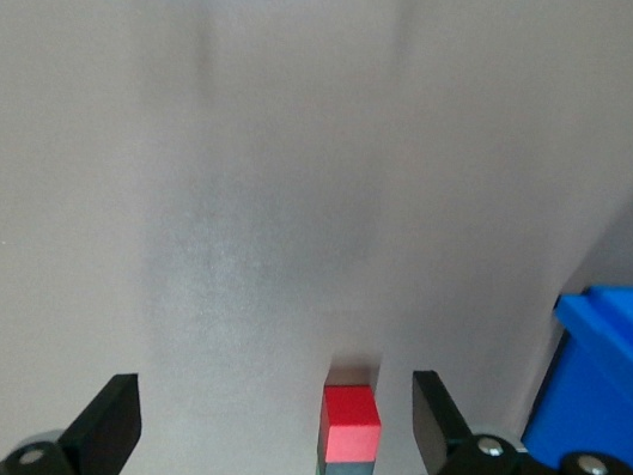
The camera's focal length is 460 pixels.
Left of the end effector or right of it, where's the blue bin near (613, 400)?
Right.
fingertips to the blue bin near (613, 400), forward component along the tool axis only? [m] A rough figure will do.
0.10 m.
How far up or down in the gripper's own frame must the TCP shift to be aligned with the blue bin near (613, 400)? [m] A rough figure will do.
Down by 0.07 m.
